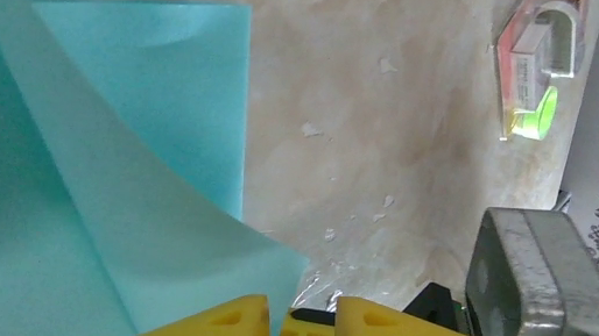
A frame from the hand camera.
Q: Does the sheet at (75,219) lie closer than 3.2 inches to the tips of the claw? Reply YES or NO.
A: YES.
